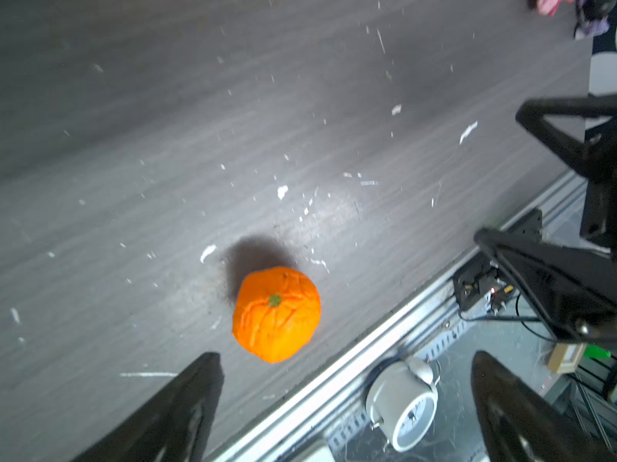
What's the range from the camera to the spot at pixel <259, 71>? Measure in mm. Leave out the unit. 192
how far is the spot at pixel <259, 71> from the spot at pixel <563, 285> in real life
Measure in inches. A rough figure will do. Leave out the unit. 9
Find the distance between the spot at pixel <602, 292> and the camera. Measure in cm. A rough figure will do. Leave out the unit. 10
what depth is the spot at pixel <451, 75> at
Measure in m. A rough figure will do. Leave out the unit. 0.25
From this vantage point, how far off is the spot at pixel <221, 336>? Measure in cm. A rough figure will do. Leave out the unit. 24
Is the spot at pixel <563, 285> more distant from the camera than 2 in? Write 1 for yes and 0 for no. 1
